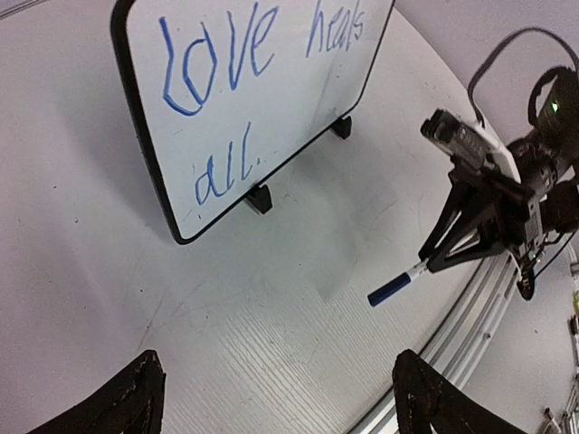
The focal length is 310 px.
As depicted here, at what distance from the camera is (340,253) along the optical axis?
330mm

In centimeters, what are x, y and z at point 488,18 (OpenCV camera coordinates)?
(46.4, -43.4, 49.0)

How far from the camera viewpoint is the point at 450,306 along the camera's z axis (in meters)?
0.366

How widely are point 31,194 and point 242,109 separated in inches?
8.92

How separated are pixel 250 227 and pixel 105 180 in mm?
152

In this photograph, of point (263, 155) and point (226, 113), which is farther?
point (263, 155)

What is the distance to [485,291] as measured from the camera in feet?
1.269

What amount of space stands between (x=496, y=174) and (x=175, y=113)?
0.251m

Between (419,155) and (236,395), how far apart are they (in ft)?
1.322

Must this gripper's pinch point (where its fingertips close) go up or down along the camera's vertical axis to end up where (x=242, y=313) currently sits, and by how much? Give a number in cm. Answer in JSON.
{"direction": "down", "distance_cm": 4.2}

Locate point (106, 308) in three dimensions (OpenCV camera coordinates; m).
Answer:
(-0.153, 0.085, 0.231)

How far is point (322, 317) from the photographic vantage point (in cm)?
29.9

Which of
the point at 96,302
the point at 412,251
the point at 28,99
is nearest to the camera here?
the point at 96,302

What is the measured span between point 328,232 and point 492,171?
0.594ft

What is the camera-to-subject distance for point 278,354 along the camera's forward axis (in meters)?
0.271

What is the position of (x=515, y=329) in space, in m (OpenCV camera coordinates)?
(0.395, 0.200, 0.391)

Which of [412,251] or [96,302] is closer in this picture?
[96,302]

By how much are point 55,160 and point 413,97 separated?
539 millimetres

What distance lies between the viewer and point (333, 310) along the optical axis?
0.306 metres

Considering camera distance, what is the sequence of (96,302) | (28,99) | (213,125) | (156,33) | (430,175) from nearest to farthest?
(156,33) → (213,125) → (96,302) → (28,99) → (430,175)

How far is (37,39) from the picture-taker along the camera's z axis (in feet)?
0.908

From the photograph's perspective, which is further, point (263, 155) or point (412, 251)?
point (412, 251)

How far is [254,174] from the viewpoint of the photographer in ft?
0.910

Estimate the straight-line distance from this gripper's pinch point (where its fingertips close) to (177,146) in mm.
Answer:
131

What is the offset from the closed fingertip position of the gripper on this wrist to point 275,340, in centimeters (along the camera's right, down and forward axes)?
(-0.6, 7.0, 18.1)

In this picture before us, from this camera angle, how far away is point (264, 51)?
17.3cm

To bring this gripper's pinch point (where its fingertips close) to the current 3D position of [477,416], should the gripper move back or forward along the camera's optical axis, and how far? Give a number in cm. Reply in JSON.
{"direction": "back", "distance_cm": 4.2}
